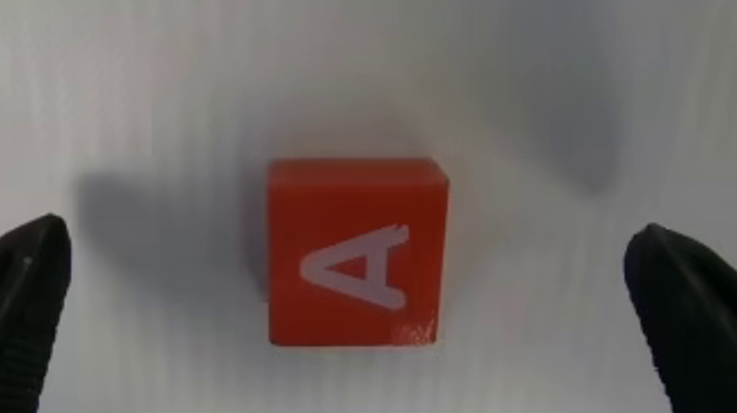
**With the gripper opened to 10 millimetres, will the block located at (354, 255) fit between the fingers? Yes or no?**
No.

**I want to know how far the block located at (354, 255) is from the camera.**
0.121 metres.

